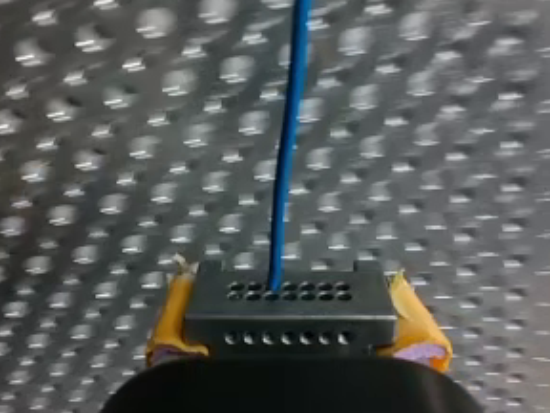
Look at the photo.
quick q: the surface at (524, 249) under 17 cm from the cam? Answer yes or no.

No

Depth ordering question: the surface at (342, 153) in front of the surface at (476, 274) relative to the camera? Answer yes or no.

Yes

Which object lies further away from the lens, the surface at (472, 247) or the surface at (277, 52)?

The surface at (472, 247) sits farther back.

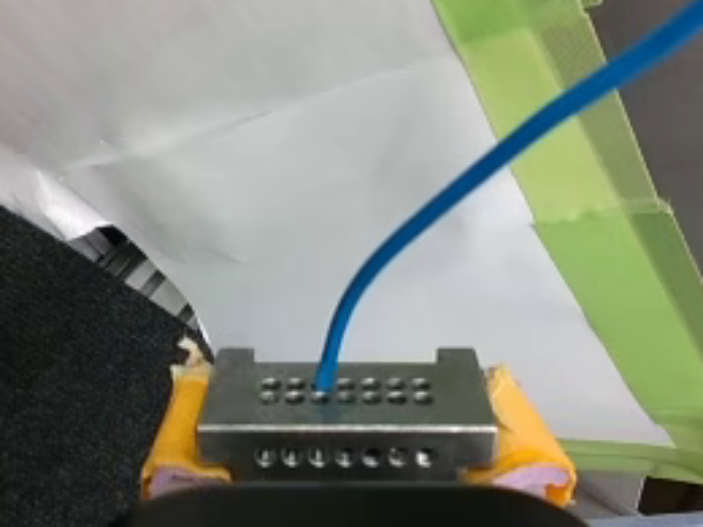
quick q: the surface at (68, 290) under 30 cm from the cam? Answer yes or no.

No

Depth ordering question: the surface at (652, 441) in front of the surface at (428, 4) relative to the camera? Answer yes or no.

No

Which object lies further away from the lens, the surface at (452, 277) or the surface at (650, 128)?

The surface at (452, 277) sits farther back.

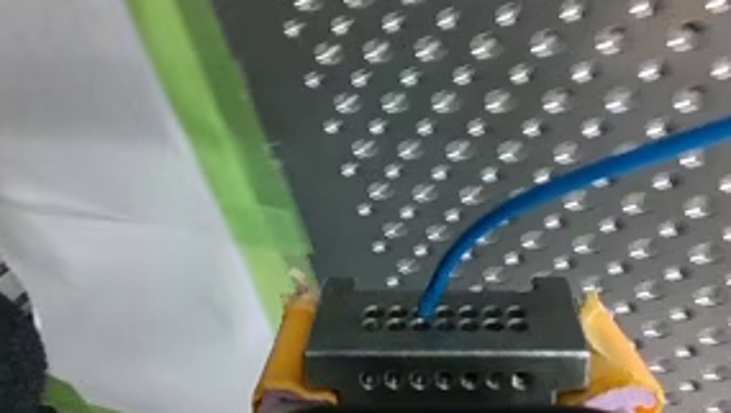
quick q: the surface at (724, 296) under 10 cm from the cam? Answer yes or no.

No

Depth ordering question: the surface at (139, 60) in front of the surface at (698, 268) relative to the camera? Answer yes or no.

No

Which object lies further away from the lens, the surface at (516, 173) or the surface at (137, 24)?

The surface at (137, 24) sits farther back.

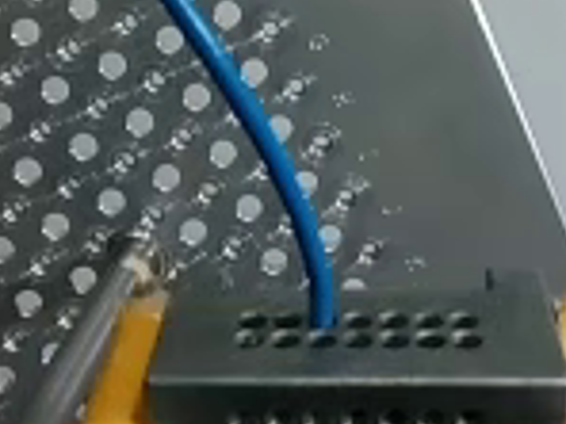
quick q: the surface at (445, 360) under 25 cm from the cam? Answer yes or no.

Yes

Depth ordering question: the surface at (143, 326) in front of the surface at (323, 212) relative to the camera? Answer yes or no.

Yes

